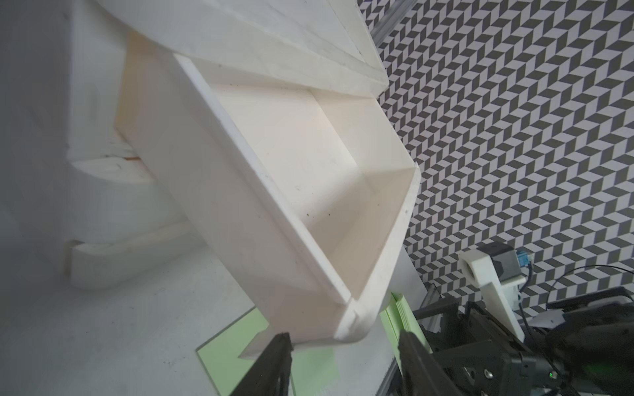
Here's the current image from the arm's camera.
The light green sticky note at <313, 366> is positioned to the gripper's left.
Judging by the wrist camera, the tool tip reaches alignment with the light green sticky note at <313, 366> by moving down.
The distance from the camera to the light green sticky note at <313, 366> is 12.4 inches.
